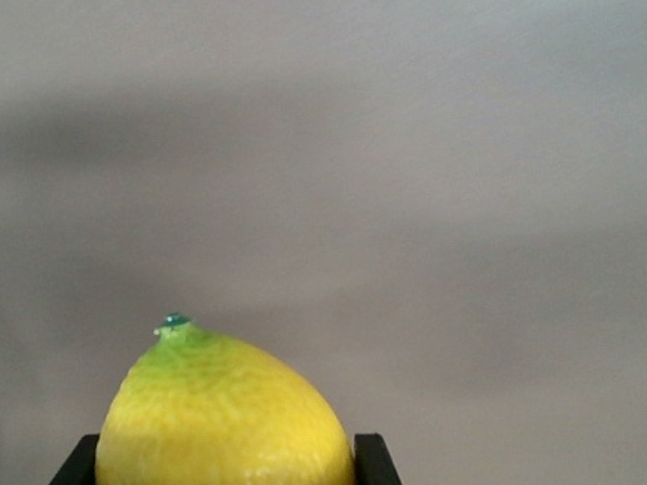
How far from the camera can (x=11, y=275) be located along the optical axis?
0.829ft

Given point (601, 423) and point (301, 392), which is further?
point (601, 423)

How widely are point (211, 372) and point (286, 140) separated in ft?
0.40

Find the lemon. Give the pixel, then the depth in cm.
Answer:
(223, 458), 11.9 cm

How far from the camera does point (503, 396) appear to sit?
275 millimetres

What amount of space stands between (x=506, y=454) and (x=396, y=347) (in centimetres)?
8.0

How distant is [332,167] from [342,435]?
12.1 cm

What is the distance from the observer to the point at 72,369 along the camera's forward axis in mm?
272

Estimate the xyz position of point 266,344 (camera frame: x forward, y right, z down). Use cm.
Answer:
(26.8, -2.7, 4.8)

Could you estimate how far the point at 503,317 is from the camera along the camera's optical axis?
26.2cm

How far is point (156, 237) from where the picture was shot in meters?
0.25

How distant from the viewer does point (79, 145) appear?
0.23 meters

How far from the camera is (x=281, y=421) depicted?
12.9 centimetres

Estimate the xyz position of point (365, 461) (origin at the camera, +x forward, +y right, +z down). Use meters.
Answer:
(0.138, 0.010, 0.052)

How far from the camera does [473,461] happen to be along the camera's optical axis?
289 mm

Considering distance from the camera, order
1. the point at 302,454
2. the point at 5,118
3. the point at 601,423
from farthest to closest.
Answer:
1. the point at 601,423
2. the point at 5,118
3. the point at 302,454

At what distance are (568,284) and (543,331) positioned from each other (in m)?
0.02

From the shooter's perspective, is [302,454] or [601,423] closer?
[302,454]
